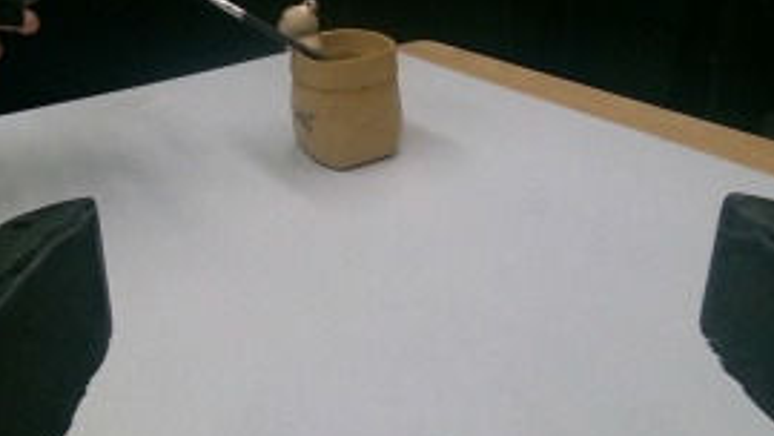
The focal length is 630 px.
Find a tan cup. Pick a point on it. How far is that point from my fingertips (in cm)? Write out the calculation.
Where the fingertips would meet: at (397, 214), depth: about 11.2 cm
Tan cup: at (348, 121), depth: about 40.9 cm
Ahead = object depth - fingertip depth = 40.9 - 11.2 = 29.7 cm
Right of the fingertips: about -0.9 cm
Down from the fingertips: about -4.3 cm
Total distance = sqrt(ahead^2 + right^2 + down^2) = sqrt(29.7^2 + (-0.9)^2 + (-4.3)^2) = 30.0 cm
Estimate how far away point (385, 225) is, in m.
0.36
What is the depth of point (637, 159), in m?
0.41
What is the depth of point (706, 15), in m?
1.36
